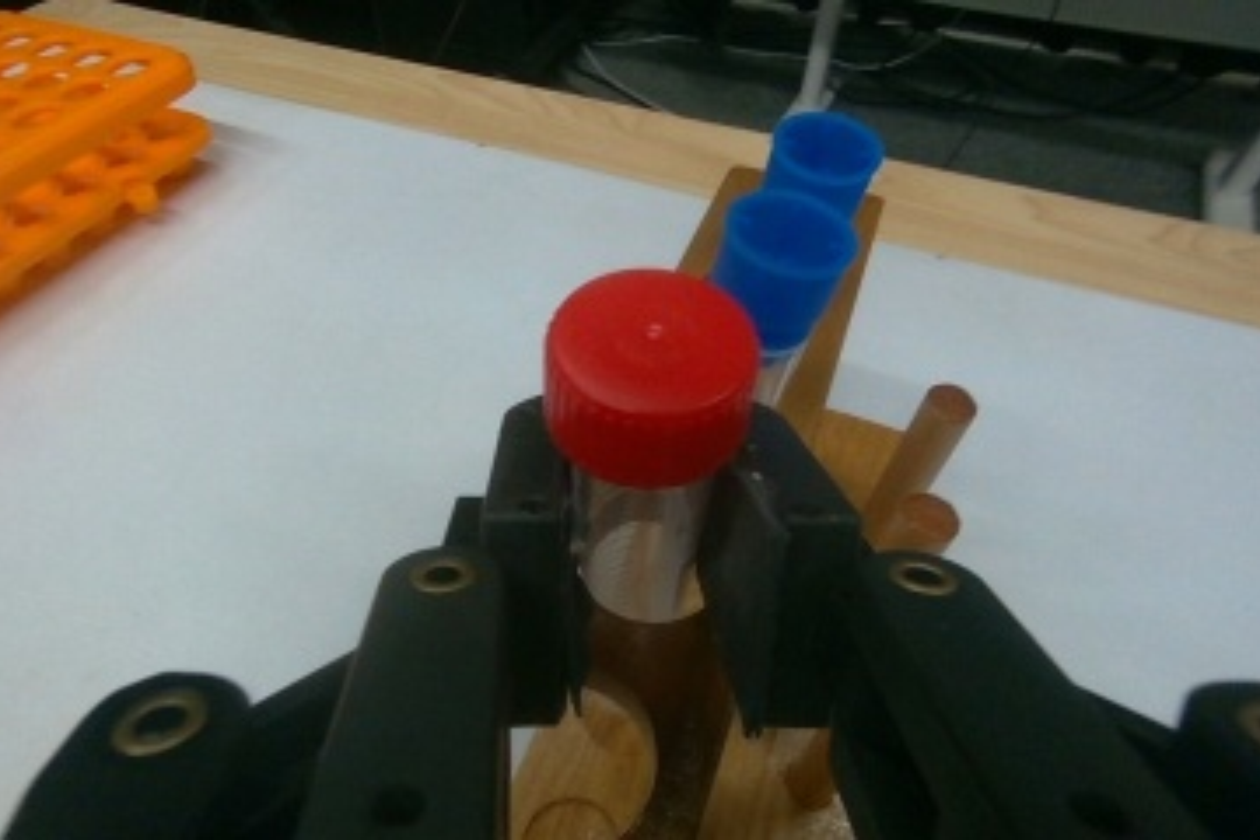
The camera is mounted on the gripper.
Input: Check whether the red cap at (652, 344) measures more than 0.01 meters from side to side. Write 1 for yes and 0 for no.
Output: 1
Input: Out of the red cap at (652, 344) and the orange rack at (5, 134), which one is the farther away? Answer in a sentence.
Output: I'd go with the orange rack.
